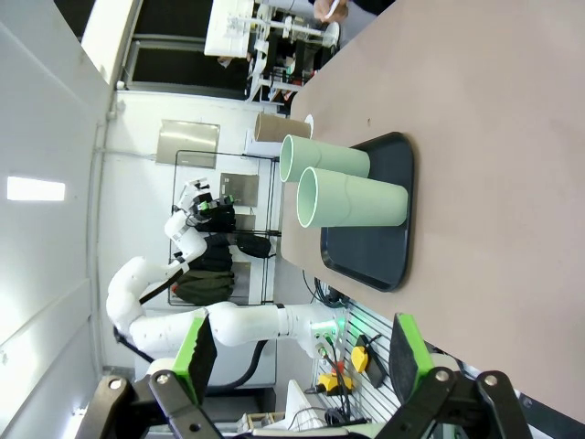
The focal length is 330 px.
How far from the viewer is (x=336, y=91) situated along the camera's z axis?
30.71 inches

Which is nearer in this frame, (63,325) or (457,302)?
(457,302)

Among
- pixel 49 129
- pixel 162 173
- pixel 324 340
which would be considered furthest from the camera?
pixel 162 173

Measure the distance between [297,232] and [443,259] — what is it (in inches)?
25.46

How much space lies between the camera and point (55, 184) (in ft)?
8.165

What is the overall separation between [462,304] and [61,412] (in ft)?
11.976

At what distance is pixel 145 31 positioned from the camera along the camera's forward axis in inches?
148.34

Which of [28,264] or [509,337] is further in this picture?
[28,264]

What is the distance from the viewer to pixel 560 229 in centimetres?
24.5

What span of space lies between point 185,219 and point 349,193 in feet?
2.793

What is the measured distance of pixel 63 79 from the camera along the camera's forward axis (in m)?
2.262

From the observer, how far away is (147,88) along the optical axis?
12.956 ft

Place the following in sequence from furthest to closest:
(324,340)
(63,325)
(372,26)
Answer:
(63,325) → (324,340) → (372,26)

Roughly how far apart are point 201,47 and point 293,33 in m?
1.896

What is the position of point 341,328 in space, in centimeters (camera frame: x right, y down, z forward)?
(14.6, 29.7, 97.8)

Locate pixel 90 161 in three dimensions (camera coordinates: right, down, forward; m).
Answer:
(-2.393, -0.824, 3.358)

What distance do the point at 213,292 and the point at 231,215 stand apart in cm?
97.0

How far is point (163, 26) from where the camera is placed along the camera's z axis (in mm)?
3828

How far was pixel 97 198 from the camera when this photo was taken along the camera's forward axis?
142.70 inches

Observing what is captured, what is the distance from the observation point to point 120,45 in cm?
335.2

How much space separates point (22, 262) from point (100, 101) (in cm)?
230.0

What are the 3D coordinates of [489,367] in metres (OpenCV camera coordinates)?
(0.226, 0.156, 0.314)

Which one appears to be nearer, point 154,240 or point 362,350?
point 362,350
